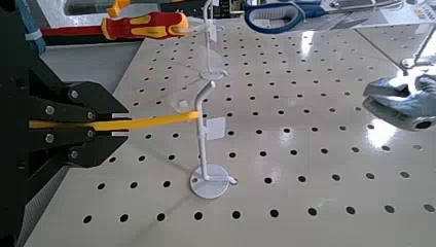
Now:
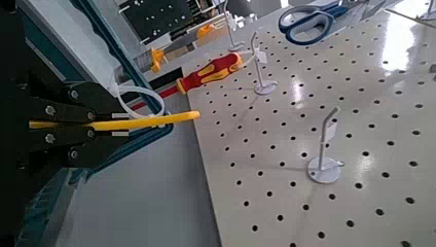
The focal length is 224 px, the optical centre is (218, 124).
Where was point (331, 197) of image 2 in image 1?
[197, 216]
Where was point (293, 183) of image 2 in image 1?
[167, 183]
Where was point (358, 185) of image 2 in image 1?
[236, 214]
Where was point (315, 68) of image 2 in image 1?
[274, 73]
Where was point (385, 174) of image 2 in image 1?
[273, 212]
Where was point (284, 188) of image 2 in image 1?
[153, 185]
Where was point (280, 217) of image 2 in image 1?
[124, 217]
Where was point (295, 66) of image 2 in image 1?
[256, 65]
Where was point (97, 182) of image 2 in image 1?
out of view
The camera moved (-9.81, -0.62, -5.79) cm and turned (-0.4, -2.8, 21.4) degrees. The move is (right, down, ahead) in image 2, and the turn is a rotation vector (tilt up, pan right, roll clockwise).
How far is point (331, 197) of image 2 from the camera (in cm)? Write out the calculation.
In image 1: (197, 216)
Lens distortion: small
With the camera's turn undone = (197, 216) rotated by (0.4, 2.8, -21.4) degrees = (242, 214)
Parallax in x = 242 - 331 = -89 px
Pixels from centre = 242 - 218 = 24 px
Depth = (focal length · move right - pixels from centre · move ahead) / parallax = (224 · (-9.81) - 24 · (-5.79)) / (-89) = (-2197.44 - (-138.96)) / (-89) = -2058.48 / (-89) = 23.1 cm
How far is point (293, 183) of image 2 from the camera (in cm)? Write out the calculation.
In image 1: (167, 183)
Lens distortion: small
With the camera's turn undone = (167, 183) rotated by (0.4, 2.8, -21.4) degrees = (203, 193)
Parallax in x = 203 - 293 = -90 px
Pixels from centre = 203 - 218 = -15 px
Depth = (focal length · move right - pixels from centre · move ahead) / parallax = (224 · (-9.81) - (-15) · (-5.79)) / (-90) = (-2197.44 - 86.85) / (-90) = -2284.29 / (-90) = 25.4 cm
